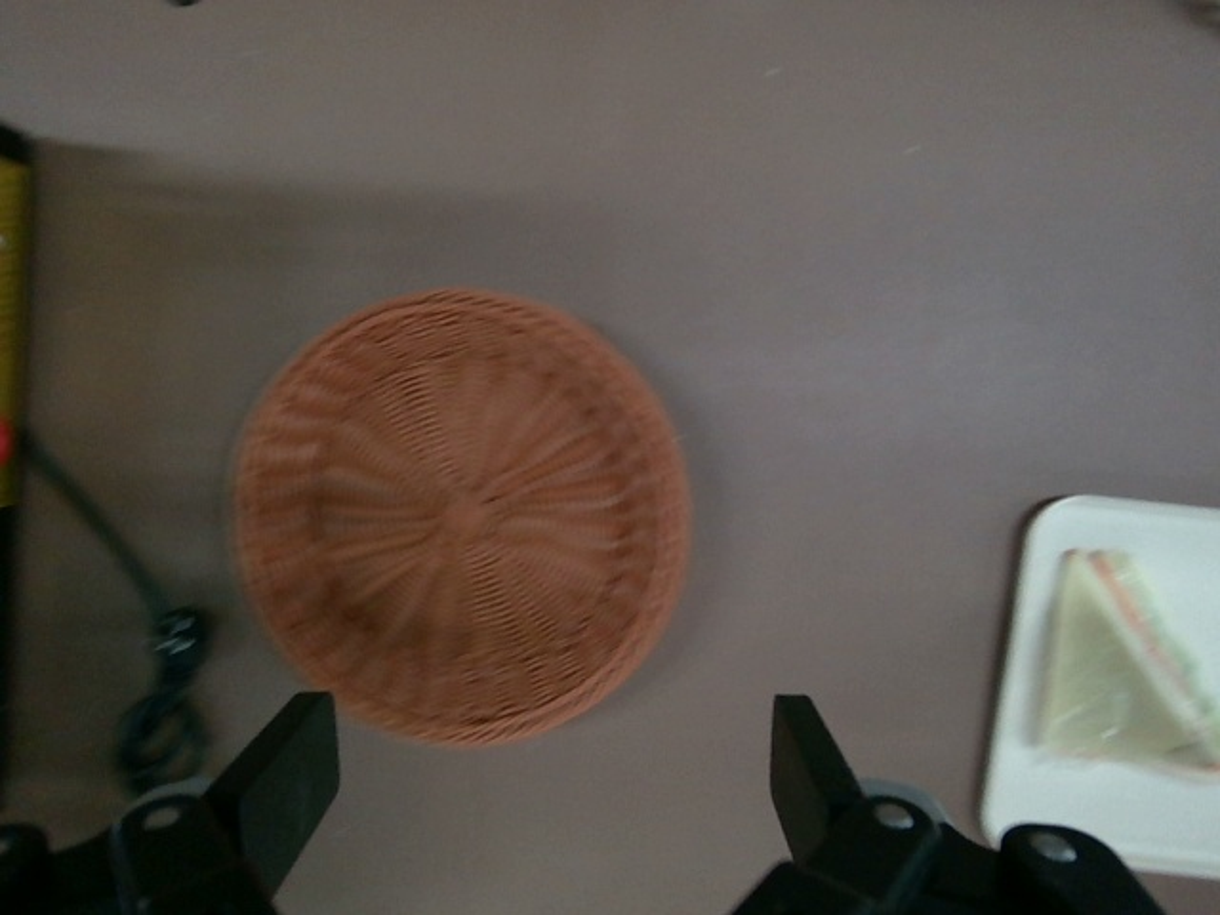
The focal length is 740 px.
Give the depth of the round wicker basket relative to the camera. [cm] 51.5 centimeters
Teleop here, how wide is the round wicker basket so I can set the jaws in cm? 28.9 centimeters
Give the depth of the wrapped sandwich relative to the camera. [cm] 52.6 centimeters
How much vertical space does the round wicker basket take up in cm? 5.9 centimeters
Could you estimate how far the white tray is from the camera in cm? 53.5 centimeters
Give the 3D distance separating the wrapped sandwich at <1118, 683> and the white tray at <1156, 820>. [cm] 10.7 centimeters
